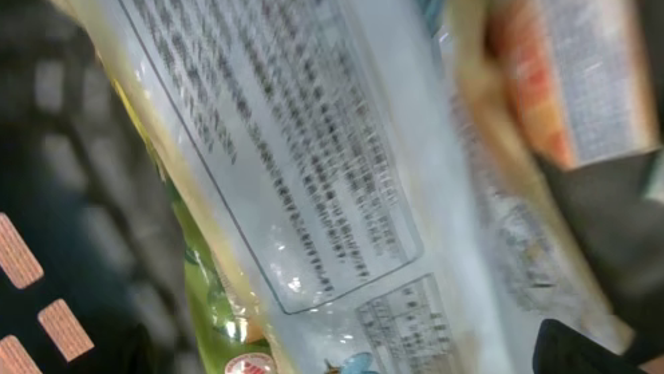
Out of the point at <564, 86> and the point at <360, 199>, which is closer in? The point at <360, 199> sits closer.
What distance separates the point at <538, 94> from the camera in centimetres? Somewhere near 12.1 centimetres.
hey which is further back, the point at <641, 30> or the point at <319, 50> the point at <641, 30>
